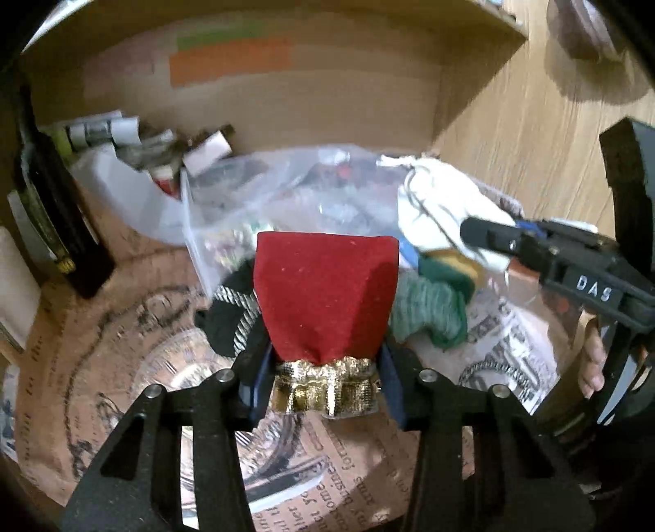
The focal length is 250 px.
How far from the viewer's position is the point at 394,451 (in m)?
0.135

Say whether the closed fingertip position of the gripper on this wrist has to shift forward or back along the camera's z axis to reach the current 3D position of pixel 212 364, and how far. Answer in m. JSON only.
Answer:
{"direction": "forward", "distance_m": 0.048}

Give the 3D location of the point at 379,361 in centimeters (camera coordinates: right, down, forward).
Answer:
(2.2, 4.0, 10.0)

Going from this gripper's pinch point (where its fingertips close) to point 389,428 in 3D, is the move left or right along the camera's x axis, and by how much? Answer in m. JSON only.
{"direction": "right", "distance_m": 0.044}

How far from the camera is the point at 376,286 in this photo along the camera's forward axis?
0.311 ft

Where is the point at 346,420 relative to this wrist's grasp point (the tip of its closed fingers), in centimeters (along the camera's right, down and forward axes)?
(1.3, 7.5, 2.5)

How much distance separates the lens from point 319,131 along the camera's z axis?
41.1cm

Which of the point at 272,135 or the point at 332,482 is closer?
the point at 332,482

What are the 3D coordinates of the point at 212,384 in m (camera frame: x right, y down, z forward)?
(-0.038, 0.040, 0.071)

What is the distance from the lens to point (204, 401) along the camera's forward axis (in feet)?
0.206

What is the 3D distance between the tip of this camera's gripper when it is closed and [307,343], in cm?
3.6

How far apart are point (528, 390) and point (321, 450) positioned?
0.601ft

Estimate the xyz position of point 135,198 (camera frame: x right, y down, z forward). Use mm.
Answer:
(-241, -84, 242)

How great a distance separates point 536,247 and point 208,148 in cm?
37.8

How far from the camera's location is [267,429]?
0.474 ft

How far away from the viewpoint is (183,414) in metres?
0.063

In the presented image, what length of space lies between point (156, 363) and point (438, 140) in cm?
60.4

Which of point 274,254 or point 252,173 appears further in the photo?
point 252,173

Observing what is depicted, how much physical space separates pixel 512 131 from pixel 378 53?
0.261m

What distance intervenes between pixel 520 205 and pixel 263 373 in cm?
42.9

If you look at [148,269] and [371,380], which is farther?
[148,269]

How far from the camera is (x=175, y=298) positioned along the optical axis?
22.2 centimetres

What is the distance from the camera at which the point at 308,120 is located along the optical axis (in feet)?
1.278

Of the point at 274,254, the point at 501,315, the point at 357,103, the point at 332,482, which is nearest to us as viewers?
the point at 274,254

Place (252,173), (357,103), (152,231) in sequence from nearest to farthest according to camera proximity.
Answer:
(152,231) → (252,173) → (357,103)

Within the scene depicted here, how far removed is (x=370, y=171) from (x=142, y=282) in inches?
12.84

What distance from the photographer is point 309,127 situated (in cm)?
39.9
